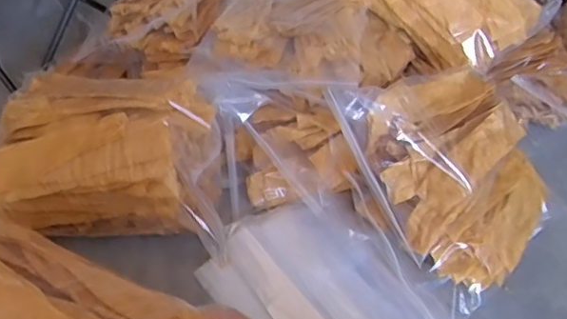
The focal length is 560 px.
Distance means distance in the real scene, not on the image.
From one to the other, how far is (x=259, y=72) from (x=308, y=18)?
14.8 cm

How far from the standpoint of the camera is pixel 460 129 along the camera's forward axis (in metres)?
1.037

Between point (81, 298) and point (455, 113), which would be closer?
point (81, 298)

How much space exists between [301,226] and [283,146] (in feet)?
0.518

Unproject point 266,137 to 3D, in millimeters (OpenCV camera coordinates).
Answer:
(-32, -41, 1050)

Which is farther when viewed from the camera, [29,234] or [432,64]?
[432,64]

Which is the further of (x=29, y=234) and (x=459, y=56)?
(x=459, y=56)

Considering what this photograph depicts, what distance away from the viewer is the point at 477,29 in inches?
47.19

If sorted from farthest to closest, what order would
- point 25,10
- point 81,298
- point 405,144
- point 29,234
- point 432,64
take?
point 25,10 → point 432,64 → point 405,144 → point 29,234 → point 81,298

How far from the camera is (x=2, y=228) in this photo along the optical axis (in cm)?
72.1

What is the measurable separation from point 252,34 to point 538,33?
67.3cm

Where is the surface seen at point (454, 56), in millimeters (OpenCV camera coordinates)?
(370, -222, 1219)

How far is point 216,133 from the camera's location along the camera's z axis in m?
0.944

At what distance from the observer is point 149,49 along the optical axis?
113.3cm

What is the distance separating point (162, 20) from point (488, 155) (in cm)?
69.0

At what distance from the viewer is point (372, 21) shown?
4.187ft

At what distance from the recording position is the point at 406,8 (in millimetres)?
1219

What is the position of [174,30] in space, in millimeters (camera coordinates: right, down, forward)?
(-222, -262, 1130)

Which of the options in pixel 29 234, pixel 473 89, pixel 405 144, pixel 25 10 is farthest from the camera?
pixel 25 10

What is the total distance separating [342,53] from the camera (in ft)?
3.359

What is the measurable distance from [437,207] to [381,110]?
7.45 inches

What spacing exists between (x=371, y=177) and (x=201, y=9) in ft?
1.658

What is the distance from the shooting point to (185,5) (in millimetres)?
1118
